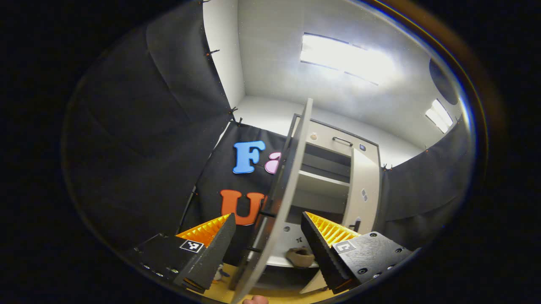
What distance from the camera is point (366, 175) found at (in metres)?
0.465

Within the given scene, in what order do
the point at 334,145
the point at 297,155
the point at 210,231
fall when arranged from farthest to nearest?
the point at 334,145
the point at 297,155
the point at 210,231

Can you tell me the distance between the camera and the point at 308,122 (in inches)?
11.97

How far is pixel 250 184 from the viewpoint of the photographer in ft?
3.163

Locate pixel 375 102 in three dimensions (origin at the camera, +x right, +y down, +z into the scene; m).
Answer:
(1.702, -0.938, 1.547)

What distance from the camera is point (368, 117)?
1.920 meters

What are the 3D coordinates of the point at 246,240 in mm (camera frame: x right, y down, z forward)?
(-164, 677, 734)

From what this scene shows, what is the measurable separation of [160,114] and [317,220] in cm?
72.3

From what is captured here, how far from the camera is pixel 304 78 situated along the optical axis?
1686 millimetres

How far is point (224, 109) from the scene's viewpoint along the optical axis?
102.5 cm

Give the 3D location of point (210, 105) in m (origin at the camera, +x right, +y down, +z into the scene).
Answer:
(-0.418, -0.380, 0.823)

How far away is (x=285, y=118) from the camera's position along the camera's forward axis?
2094mm

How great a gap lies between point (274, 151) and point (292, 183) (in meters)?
0.907

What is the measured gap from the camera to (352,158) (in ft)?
1.661

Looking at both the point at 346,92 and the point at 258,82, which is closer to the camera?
the point at 346,92

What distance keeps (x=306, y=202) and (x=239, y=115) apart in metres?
1.856

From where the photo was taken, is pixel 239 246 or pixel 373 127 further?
pixel 373 127

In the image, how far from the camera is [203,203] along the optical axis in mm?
816

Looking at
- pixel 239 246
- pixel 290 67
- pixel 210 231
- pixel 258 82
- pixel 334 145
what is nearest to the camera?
pixel 210 231

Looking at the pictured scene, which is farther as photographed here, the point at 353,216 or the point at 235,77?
the point at 235,77

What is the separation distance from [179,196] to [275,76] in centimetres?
212.8

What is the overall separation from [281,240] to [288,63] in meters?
2.197

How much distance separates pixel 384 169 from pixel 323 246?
1.523 metres
